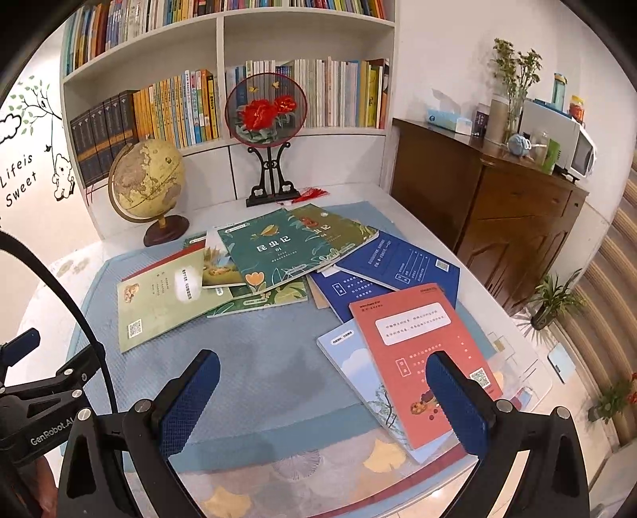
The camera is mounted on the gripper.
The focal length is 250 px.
(1) For this image, determine the depth of the dark green book near (x=286, y=247). Give it in centimetres. Answer in a sentence.
Solution: The dark green book near (x=286, y=247) lies at roughly 46.5 centimeters from the camera.
(2) For this image, determine the depth of the point at (x=292, y=351). Give it in centimetres. Answer in a sentence.
Solution: The point at (x=292, y=351) lies at roughly 32.1 centimeters from the camera.
(3) For this image, determine the depth of the brown cabinet near (x=498, y=210). Give it in centimetres. Answer in a sentence.
Solution: The brown cabinet near (x=498, y=210) lies at roughly 51.5 centimeters from the camera.
(4) For this image, determine the depth of the black stand near (x=269, y=197). Give it in centimetres. Answer in a sentence.
Solution: The black stand near (x=269, y=197) lies at roughly 66.5 centimeters from the camera.
